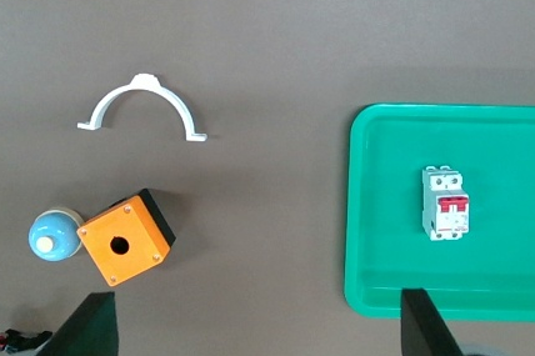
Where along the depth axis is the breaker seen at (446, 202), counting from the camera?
Approx. 52.1cm
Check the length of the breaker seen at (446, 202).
Approx. 8.2cm
